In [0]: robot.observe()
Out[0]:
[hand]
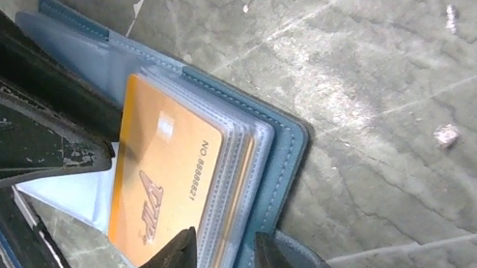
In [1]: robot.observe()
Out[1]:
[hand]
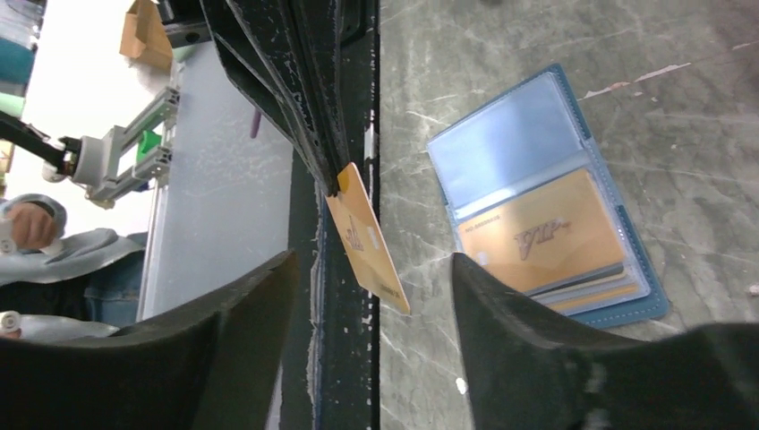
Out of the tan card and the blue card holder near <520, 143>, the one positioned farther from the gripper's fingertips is the blue card holder.
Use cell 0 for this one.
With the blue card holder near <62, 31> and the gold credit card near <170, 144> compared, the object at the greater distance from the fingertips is the blue card holder.
